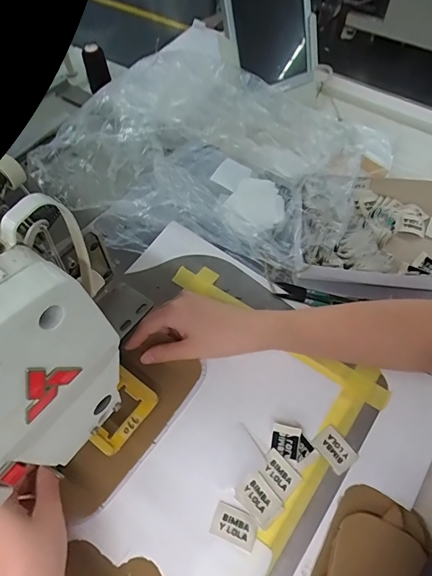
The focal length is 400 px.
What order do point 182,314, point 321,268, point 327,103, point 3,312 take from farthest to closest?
point 327,103, point 321,268, point 182,314, point 3,312

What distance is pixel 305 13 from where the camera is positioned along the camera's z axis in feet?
1.908

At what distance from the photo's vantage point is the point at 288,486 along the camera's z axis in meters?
0.367

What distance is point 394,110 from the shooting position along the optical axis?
0.683 metres

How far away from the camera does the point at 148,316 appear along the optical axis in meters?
0.402

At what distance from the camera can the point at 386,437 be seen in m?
0.397

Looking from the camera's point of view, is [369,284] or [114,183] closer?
[369,284]

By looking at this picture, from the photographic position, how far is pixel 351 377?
0.423 meters

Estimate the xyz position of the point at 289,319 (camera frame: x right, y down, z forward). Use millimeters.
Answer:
(75, 32, 406)

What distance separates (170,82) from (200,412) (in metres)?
0.431

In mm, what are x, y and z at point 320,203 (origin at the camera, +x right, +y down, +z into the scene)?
(133, -107, 504)

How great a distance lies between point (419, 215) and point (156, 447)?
0.451 metres

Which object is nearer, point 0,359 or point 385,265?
point 0,359

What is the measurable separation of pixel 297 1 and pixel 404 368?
526 millimetres

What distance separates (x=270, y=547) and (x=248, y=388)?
0.463ft

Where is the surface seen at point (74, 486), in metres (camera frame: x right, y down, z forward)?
(-0.131, 0.183, 0.365)

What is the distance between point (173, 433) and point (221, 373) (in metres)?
0.078

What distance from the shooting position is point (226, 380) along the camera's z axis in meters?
0.423

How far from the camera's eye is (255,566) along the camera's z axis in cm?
33.6

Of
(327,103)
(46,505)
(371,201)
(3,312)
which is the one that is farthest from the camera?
(327,103)

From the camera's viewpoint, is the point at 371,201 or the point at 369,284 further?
the point at 371,201

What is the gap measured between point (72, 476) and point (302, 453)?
21.9 cm

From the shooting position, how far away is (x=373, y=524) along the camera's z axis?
1.123 feet
